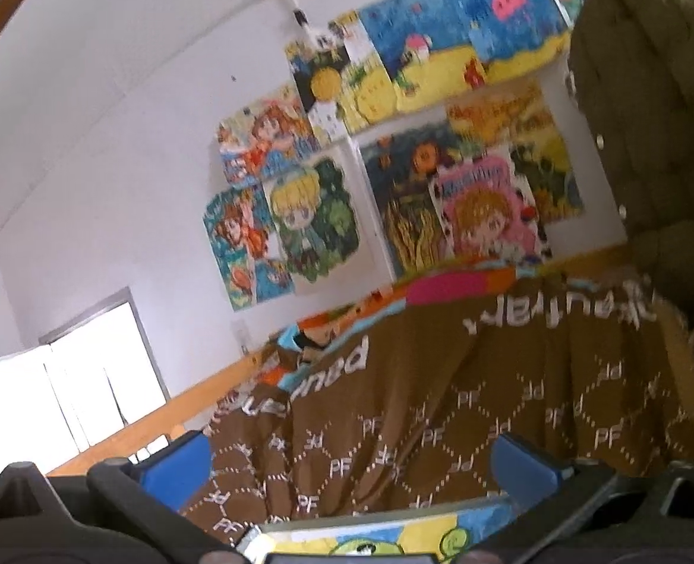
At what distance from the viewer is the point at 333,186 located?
1.235m

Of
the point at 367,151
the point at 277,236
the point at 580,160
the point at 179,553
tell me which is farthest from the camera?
the point at 277,236

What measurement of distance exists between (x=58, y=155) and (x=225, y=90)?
3.449 ft

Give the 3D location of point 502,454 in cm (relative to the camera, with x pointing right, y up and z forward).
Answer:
(4.4, -4.8, 11.2)

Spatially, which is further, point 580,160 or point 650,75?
point 580,160

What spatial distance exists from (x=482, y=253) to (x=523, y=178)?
0.224 m

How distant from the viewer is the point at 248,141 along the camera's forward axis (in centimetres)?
131.2

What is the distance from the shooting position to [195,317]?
1.507m

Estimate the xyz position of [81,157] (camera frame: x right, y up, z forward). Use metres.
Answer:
(-1.173, 0.584, 1.651)

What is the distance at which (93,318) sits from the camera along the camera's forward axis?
1.760 m

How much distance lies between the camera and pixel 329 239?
1.264 m

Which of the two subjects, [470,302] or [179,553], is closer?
[179,553]

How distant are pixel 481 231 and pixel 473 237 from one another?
26mm

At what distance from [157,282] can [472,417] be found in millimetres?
1334

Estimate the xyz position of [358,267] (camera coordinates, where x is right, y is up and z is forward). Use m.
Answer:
(0.032, 0.042, 1.243)

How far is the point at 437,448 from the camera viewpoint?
0.573 meters

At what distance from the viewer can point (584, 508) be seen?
0.204 feet

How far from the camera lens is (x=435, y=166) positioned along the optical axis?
1.120 meters

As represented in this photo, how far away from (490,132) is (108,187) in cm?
145.0

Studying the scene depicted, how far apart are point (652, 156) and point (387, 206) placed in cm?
71.4

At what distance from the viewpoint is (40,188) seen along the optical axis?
1.819 m

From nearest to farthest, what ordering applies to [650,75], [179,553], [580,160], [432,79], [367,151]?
[179,553]
[650,75]
[580,160]
[432,79]
[367,151]

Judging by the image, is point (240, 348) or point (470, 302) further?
point (240, 348)
